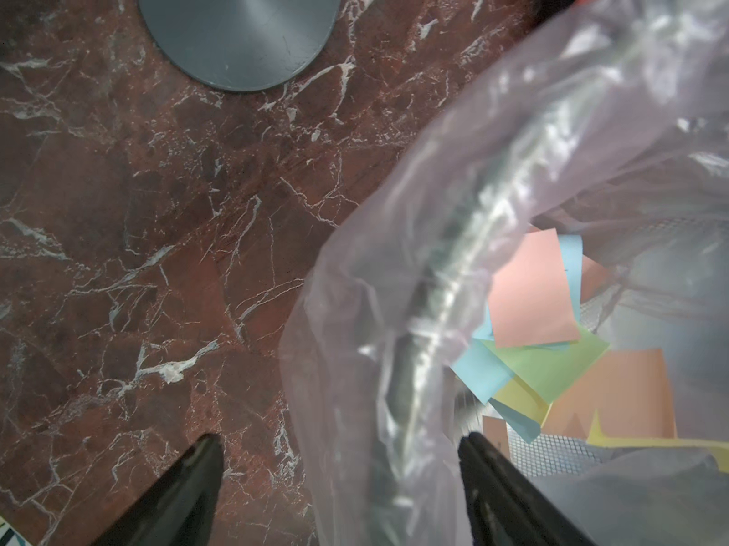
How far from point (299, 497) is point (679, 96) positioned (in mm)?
391

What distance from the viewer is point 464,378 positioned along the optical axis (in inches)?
10.07

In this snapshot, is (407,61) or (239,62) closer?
(239,62)

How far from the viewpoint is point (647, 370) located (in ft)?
0.688

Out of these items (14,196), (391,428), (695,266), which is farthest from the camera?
(14,196)

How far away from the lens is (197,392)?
1.016ft

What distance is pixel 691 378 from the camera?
0.627ft

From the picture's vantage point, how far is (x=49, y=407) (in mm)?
291

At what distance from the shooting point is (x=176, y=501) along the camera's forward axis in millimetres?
66

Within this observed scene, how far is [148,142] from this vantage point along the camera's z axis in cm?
29.4

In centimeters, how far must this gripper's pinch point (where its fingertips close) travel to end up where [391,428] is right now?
4.6

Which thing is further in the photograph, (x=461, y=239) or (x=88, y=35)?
(x=88, y=35)

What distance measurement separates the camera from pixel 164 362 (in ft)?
0.998

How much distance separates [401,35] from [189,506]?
39.0cm

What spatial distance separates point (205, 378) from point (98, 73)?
0.310 metres

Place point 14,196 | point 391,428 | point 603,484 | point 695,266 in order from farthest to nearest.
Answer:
point 14,196 → point 603,484 → point 695,266 → point 391,428

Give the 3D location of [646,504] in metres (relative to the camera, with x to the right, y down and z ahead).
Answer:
(0.158, 0.122, 0.186)

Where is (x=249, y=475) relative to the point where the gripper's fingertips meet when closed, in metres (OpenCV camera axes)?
(-0.116, 0.153, 0.224)

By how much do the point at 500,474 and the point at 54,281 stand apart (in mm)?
408

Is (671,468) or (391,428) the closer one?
(391,428)

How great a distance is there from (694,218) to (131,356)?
436mm

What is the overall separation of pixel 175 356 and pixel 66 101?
26.5cm

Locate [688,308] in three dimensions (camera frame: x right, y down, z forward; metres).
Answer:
(0.179, 0.019, 0.186)

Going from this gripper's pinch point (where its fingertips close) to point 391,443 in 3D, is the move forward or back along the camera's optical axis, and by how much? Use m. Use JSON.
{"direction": "back", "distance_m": 0.038}

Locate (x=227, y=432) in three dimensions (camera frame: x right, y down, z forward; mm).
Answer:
(-146, 159, 315)

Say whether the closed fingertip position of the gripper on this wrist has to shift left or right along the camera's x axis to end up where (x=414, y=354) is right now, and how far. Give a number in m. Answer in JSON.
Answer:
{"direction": "right", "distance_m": 0.017}

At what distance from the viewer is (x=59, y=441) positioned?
0.293m
